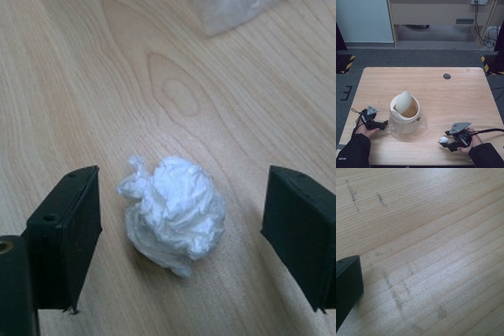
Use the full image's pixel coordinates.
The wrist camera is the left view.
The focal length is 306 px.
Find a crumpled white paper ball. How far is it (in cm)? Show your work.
Pixel: (177, 213)
Opposite edges: (119, 185), (220, 236)
Size in pixels = √((220 - 119)² + (236 - 185)²) = 113 px
Physical size ≈ 3.6 cm
Distance = focal length × physical size / size in pixels = 306 × 3.6 / 113 = 9.7 cm
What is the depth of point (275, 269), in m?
0.108
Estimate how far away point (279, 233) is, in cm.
8.6
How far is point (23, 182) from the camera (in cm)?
13.1
